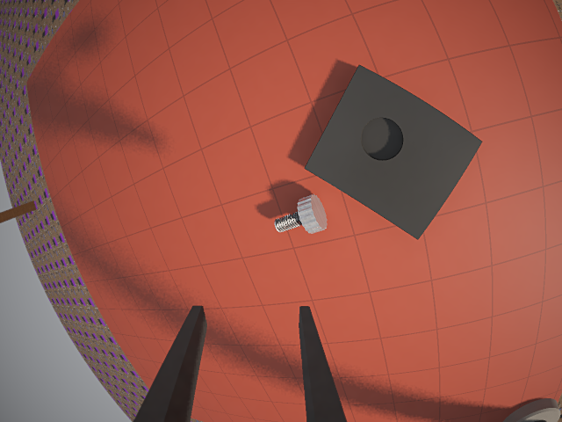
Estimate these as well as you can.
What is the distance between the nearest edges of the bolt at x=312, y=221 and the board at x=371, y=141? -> about 1.4 cm
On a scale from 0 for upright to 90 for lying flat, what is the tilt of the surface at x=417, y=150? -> about 90 deg
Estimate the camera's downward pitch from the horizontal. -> about 63 deg
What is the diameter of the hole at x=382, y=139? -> about 3.0 cm
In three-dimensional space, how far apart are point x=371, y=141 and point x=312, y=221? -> about 7.3 cm
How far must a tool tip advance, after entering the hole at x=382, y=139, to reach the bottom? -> about 0.8 cm
